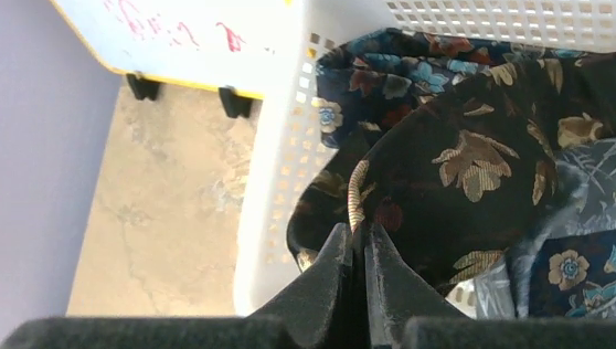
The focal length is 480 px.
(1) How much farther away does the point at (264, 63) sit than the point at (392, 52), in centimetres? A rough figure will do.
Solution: 7 centimetres.
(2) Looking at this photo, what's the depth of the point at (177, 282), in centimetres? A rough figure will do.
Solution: 53 centimetres.
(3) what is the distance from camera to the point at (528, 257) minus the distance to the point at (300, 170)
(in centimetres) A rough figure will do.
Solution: -6 centimetres.
